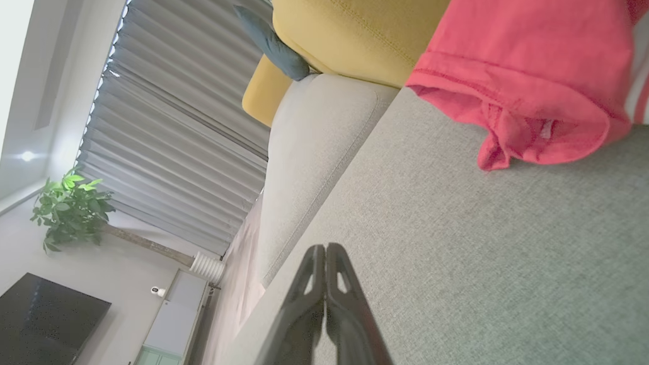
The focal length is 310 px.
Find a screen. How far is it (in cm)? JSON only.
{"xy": [7, 349], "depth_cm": 204.3}
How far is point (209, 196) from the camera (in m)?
4.016
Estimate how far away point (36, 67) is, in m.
2.708
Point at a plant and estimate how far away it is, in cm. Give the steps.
Pixel: (66, 207)
Edges: (32, 215), (108, 202)
Size in pixels = sqrt((108 - 32)^2 + (215 - 202)^2) = 77 px
Physical size: about 71.7 cm
Distance = focal length * physical size / size in pixels = 310 * 71.7 / 77 = 288.7 cm
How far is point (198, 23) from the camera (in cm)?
314.8
